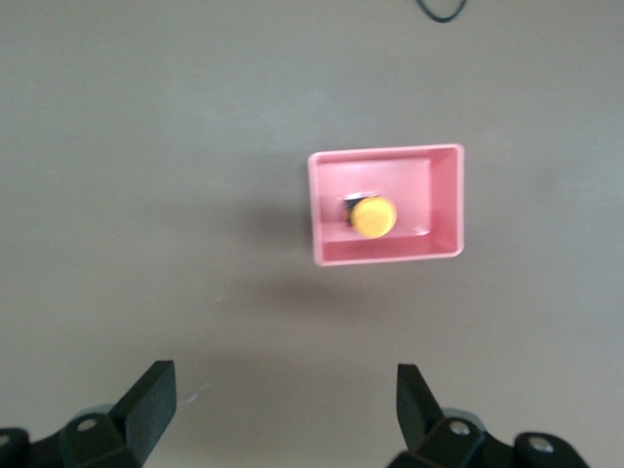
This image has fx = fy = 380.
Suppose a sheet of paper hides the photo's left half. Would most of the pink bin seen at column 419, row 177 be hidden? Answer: No
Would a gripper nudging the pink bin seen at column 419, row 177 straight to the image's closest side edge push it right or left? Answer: Right
